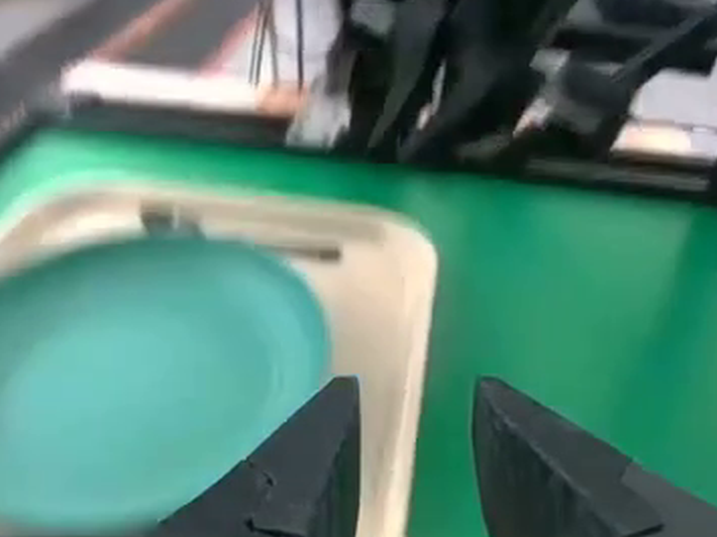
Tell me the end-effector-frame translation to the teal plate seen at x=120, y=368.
17.4 cm to the left, 14.7 cm down and 30.4 cm forward
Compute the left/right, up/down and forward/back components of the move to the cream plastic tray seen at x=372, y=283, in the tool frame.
0.1 cm to the right, 12.6 cm down and 41.9 cm forward
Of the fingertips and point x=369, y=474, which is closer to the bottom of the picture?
point x=369, y=474
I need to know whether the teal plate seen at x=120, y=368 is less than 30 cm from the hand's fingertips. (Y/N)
N
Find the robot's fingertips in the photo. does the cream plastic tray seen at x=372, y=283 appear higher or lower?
higher
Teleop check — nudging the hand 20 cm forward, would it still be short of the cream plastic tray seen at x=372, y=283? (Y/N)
Y
